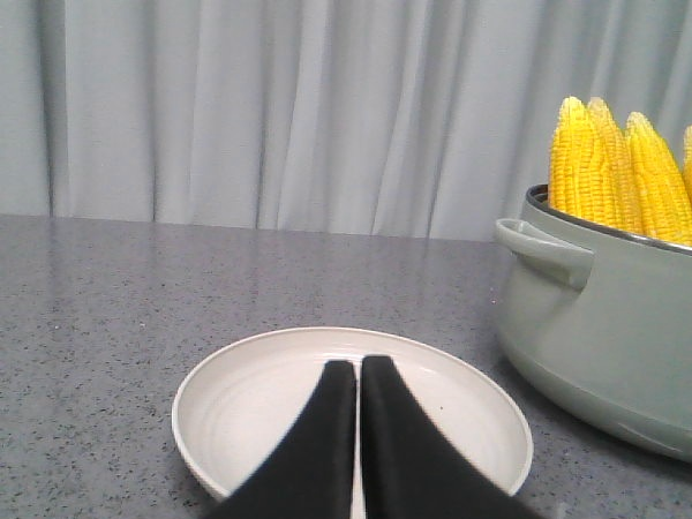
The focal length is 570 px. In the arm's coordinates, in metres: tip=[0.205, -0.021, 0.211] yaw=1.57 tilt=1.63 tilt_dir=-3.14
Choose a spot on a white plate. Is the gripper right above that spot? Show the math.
White plate: pixel (239, 400)
Where the gripper would land: (343, 504)
Offset right in the picture ~ -0.052 m
Offset up in the picture ~ 0.195 m
Picture right, in the arm's axes = (cos(yaw), sin(yaw)) = (cos(1.57), sin(1.57)) = (0.001, 1.000)
Picture up, in the arm's axes = (-sin(yaw), cos(yaw)) = (-1.000, 0.001)
Move = offset right * picture right + offset up * picture up = -0.052 * (0.001, 1.000) + 0.195 * (-1.000, 0.001) = (-0.195, -0.052) m
Goal = tip + move = (0.205, -0.021) + (-0.195, -0.052) = (0.010, -0.073) m
Distance to move = sqrt((-0.195)**2 + (-0.052)**2) = 0.202 m
Lined up (within 0.02 m)? 0.202 >= 0.02, so no
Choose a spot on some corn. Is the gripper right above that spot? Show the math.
Corn: pixel (667, 212)
Where the gripper would land: (343, 504)
Offset right in the picture ~ 0.252 m
Offset up in the picture ~ 0.328 m
Picture right, in the arm's axes = (cos(yaw), sin(yaw)) = (cos(1.57), sin(1.57)) = (0.001, 1.000)
Picture up, in the arm's axes = (-sin(yaw), cos(yaw)) = (-1.000, 0.001)
Move = offset right * picture right + offset up * picture up = 0.252 * (0.001, 1.000) + 0.328 * (-1.000, 0.001) = (-0.328, 0.252) m
Goal = tip + move = (0.205, -0.021) + (-0.328, 0.252) = (-0.123, 0.231) m
Distance to move = sqrt((-0.328)**2 + 0.252**2) = 0.414 m
Lined up (within 0.02 m)? 0.414 >= 0.02, so no
